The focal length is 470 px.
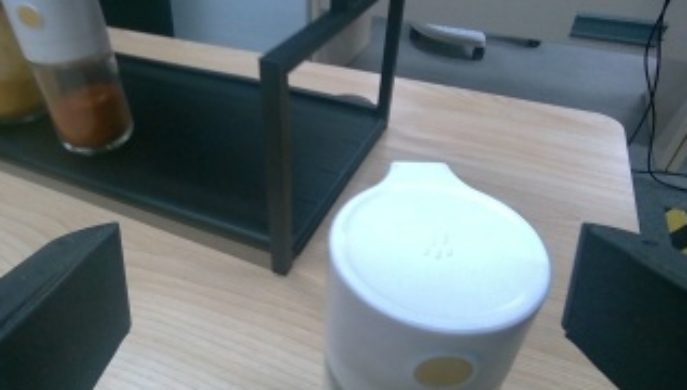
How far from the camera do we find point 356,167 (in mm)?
411

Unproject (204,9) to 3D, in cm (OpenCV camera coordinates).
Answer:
(-54.6, -72.8, 183.1)

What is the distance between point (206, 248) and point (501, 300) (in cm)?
23.9

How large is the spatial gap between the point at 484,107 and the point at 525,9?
3.779 feet

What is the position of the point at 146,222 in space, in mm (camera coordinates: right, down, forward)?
(-150, 21, 347)

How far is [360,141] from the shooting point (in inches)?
17.06

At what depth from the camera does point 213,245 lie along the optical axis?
12.97 inches

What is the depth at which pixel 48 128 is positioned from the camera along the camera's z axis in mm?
428

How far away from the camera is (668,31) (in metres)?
1.38

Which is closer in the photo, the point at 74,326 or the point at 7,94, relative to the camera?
the point at 74,326

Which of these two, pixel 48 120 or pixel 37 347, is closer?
pixel 37 347

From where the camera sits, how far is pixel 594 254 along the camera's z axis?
8.9cm

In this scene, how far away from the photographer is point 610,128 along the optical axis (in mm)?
492

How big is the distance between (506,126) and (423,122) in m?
0.08

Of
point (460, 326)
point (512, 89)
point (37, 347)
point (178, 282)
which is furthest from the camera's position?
point (512, 89)

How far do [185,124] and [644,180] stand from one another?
5.114 feet

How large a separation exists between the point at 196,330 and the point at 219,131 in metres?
0.22

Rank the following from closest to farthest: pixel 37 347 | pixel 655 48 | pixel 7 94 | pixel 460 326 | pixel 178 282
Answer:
1. pixel 37 347
2. pixel 460 326
3. pixel 178 282
4. pixel 7 94
5. pixel 655 48

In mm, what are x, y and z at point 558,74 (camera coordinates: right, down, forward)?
(930, -523, 2149)

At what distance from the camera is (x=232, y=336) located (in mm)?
268

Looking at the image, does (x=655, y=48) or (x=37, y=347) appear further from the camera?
(x=655, y=48)

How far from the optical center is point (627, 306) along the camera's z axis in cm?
8.3

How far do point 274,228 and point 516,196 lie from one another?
212 mm
